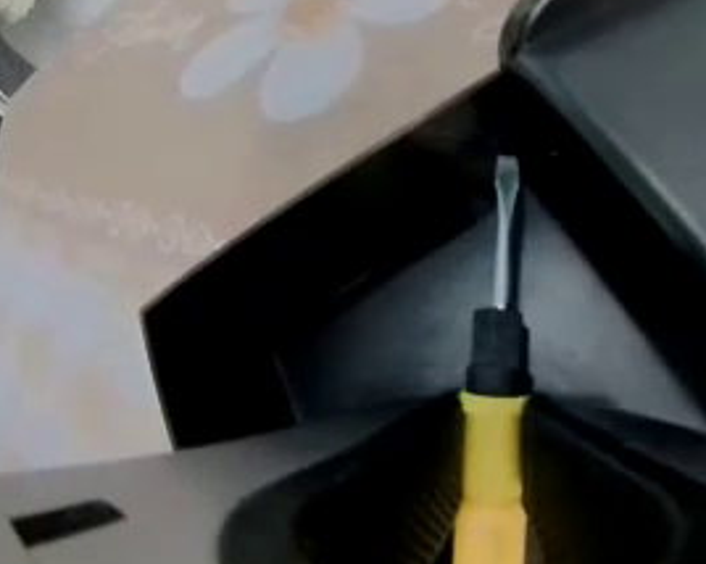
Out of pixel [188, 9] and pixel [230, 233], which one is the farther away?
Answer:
pixel [188, 9]
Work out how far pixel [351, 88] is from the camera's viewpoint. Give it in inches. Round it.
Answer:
approximately 8 inches
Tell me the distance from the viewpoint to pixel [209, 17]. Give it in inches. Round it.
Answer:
approximately 11 inches
